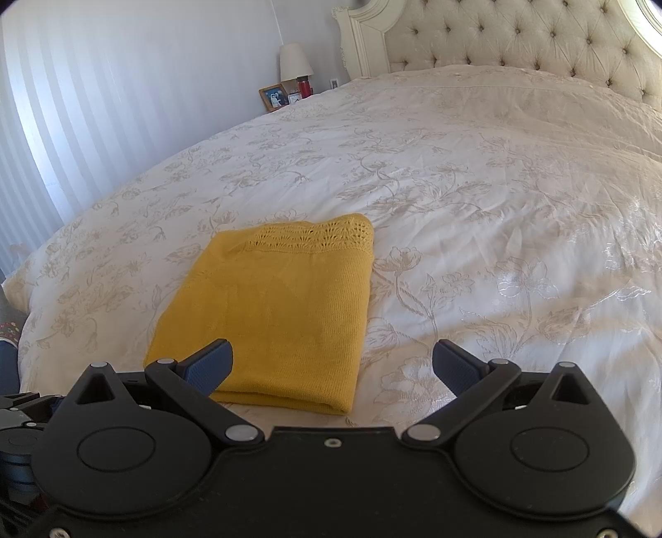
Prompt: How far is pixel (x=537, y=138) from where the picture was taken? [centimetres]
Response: 52.1 cm.

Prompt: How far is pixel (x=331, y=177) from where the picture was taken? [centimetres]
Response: 50.9 cm.

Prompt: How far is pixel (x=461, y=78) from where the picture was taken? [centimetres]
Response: 84.4 cm.

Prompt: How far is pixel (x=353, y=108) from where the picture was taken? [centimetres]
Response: 92.7 cm.

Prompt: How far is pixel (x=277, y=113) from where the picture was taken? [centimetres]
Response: 98.7 cm.

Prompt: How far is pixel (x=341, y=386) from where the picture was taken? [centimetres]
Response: 20.7 cm.

